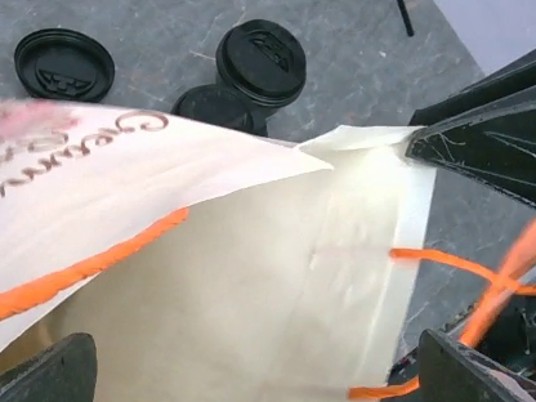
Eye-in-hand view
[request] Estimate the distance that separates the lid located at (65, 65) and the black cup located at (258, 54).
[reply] 19.4 cm.
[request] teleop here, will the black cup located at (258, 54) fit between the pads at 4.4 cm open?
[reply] No.
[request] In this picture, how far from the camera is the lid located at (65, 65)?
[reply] 55.2 cm.
